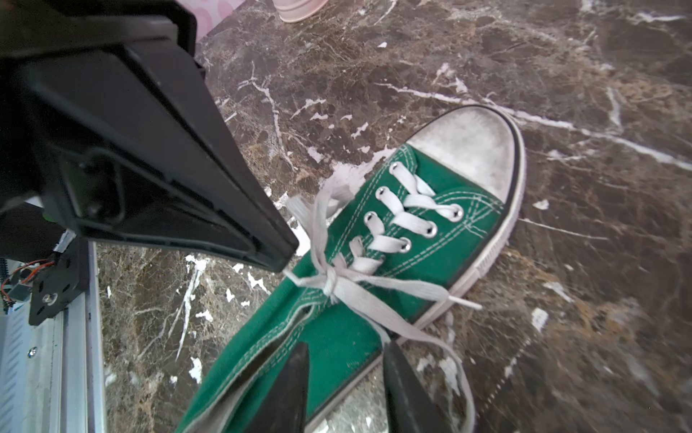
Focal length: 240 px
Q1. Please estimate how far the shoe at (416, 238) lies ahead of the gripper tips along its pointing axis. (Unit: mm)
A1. 63 millimetres or so.

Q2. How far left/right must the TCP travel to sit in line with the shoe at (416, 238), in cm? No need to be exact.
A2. From here, 4 centimetres right.

